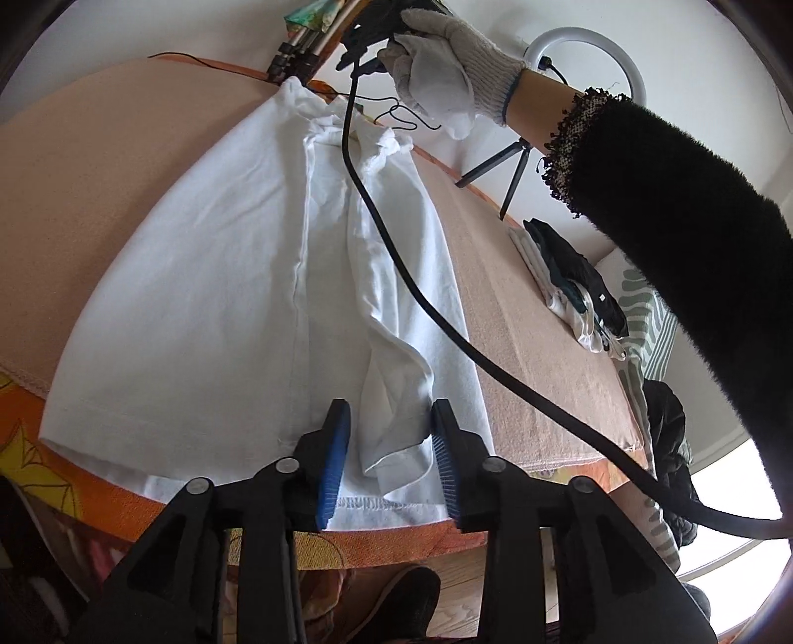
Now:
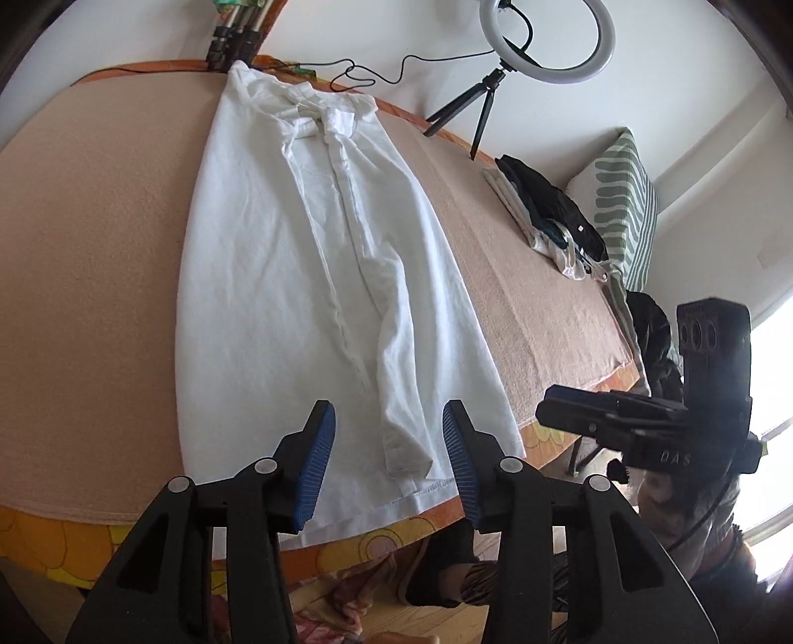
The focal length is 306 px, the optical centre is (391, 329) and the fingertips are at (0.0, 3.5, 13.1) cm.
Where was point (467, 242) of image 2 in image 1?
[475, 275]
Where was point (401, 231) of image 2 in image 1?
[401, 235]
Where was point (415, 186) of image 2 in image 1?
[427, 205]
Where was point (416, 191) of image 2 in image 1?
[427, 209]
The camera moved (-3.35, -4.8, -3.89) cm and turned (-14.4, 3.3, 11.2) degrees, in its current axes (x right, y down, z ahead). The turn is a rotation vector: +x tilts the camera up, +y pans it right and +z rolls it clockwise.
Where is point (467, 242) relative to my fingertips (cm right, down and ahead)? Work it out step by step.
In image 1: (475, 275)
Lens distortion: small
Without the rotation = (475, 275) rotated by (14.4, -3.3, -11.2) degrees = (442, 177)
Parallax in y = 177 - 242 = -65 px
Pixels from centre = 177 - 329 = -152 px
Depth = (focal length * move down - pixels from centre * move ahead) / parallax = (306 * (-4.8) - (-152) * (-3.89)) / (-65) = (-1468.8 - 591.28) / (-65) = -2060.08 / (-65) = 31.7 cm
Right of the camera: about 8.2 cm
Down from the camera: about -9.4 cm
Offset = (right, down, depth) - fingertips = (8.2, -9.4, 31.7) - (0.0, 3.5, 13.1) = (8.2, -12.9, 18.6) cm
Is that point where the fingertips would close? no
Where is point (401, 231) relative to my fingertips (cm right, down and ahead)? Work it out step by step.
In image 1: (401, 235)
Lens distortion: small
Without the rotation = (401, 235) rotated by (14.4, -3.3, -11.2) degrees = (355, 144)
Parallax in y = 144 - 231 = -87 px
Pixels from centre = 144 - 329 = -185 px
Depth = (focal length * move down - pixels from centre * move ahead) / parallax = (306 * (-4.8) - (-185) * (-3.89)) / (-87) = (-1468.8 - 719.65) / (-87) = -2188.45 / (-87) = 25.2 cm
Right of the camera: about 0.8 cm
Down from the camera: about -8.4 cm
Offset = (right, down, depth) - fingertips = (0.8, -8.4, 25.2) - (0.0, 3.5, 13.1) = (0.8, -11.9, 12.1) cm
Is that point where the fingertips would close? no
